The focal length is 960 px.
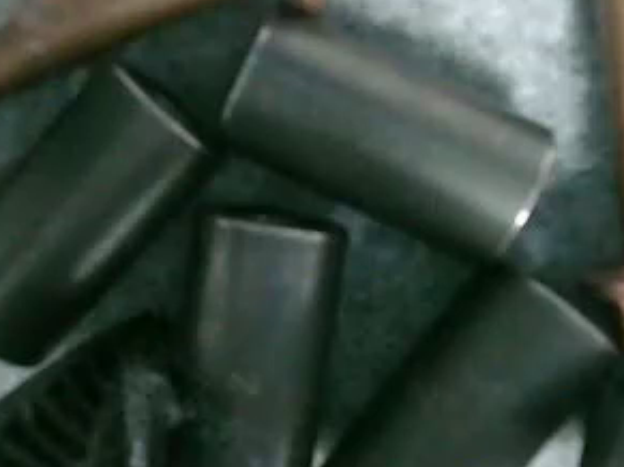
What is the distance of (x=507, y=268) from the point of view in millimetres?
118

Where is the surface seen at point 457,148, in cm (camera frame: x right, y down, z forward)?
(1.6, -1.0, 11.0)

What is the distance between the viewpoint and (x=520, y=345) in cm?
11.5

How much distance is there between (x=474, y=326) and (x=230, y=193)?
3.6 cm

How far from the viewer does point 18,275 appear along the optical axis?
11.3cm

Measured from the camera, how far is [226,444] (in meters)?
0.11

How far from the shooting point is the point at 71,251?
0.370 ft

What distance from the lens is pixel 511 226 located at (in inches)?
4.42

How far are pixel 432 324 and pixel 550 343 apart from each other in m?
0.02

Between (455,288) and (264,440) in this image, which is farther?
(455,288)

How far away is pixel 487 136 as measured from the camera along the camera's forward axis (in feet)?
0.36

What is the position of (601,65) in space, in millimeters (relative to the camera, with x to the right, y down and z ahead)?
(37, -22, 127)

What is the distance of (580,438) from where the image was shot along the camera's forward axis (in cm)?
13.2

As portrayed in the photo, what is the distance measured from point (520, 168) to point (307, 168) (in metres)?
0.02

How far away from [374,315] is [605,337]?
2.9 cm

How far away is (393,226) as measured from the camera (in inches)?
4.63

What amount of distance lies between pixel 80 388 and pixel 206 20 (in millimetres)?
50

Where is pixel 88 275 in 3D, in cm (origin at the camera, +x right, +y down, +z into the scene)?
(-2.7, 0.5, 11.6)

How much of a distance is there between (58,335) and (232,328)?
26 millimetres
